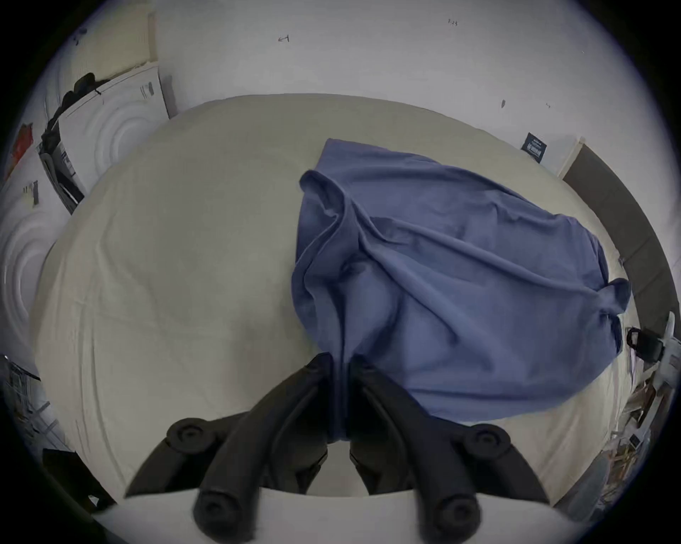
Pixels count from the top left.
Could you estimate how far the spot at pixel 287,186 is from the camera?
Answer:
20.3 cm
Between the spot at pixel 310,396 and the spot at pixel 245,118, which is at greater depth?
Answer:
the spot at pixel 245,118
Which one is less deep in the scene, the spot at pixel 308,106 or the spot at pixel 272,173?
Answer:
the spot at pixel 272,173
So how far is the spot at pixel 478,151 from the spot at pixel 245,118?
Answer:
58.9 cm
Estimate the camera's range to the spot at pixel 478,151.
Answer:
36.8 cm
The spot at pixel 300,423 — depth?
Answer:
6.2 cm
